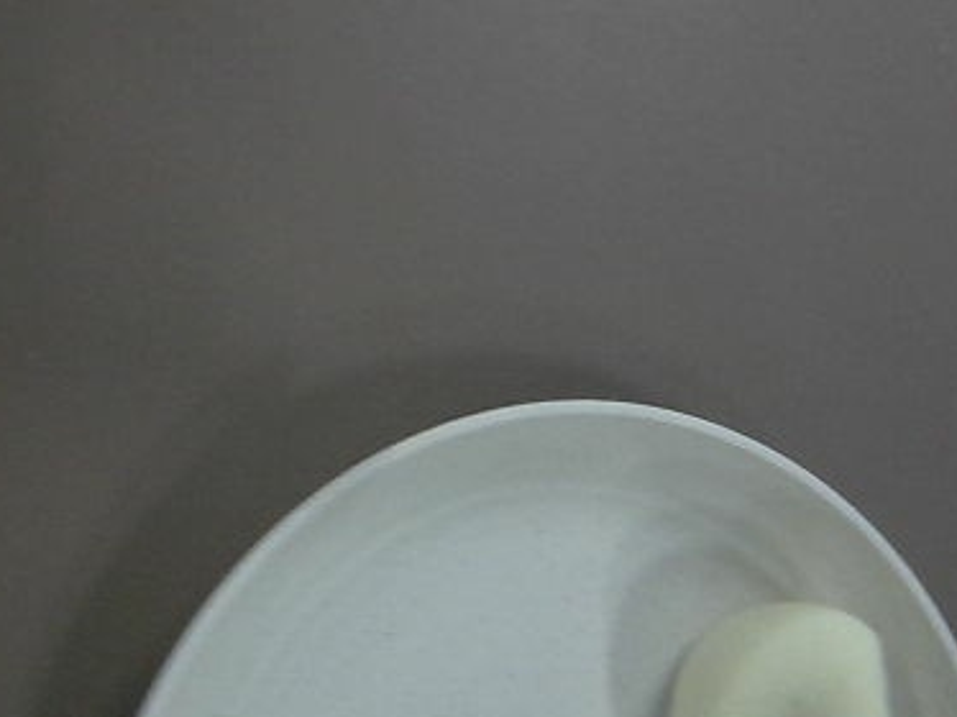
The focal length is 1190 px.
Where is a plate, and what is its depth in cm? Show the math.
Pixel: (469, 618)
Opposite edges: (213, 599), (927, 599)
Size in pixels = 927 - 213 = 714 px
Actual size ≈ 15.7 cm
Depth = focal length · actual size / size in pixels = 1190 · 15.7 / 714 = 26.2 cm
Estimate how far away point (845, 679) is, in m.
0.279
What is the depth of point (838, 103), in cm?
33.3
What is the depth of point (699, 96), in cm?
31.8
